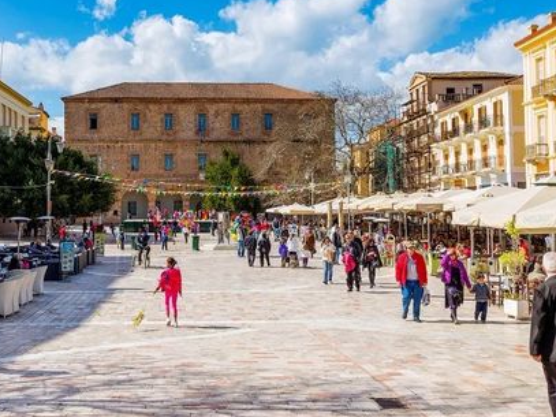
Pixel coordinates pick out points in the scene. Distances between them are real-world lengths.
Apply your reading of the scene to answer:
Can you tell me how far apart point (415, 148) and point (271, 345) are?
146ft

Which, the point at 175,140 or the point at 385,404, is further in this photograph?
the point at 175,140

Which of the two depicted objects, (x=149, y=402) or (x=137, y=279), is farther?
(x=137, y=279)

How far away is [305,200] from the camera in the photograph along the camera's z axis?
5029 centimetres

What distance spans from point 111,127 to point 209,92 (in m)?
9.93

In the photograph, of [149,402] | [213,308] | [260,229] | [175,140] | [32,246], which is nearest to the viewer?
[149,402]

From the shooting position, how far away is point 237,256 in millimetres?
31624

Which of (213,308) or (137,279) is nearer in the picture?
(213,308)

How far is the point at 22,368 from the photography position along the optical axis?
834cm

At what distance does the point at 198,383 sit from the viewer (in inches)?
298

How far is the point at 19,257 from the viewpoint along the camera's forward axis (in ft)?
56.2

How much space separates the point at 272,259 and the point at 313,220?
27.0 m

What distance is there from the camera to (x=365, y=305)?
15.2 metres

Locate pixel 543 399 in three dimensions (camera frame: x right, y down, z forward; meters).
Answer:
(2.50, 1.81, 7.04)

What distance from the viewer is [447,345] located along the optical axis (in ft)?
34.0

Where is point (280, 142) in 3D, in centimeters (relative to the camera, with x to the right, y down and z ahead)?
(18, -484, 5346)

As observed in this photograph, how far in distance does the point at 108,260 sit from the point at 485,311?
19000 millimetres

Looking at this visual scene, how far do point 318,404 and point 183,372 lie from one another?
2.00 meters

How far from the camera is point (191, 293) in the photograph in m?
17.2

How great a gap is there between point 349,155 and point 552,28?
12.8m

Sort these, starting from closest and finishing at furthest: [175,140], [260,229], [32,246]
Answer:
[32,246]
[260,229]
[175,140]

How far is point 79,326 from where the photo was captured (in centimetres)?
1188

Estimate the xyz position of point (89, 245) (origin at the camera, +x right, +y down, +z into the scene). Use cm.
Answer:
(-689, 135, 2619)
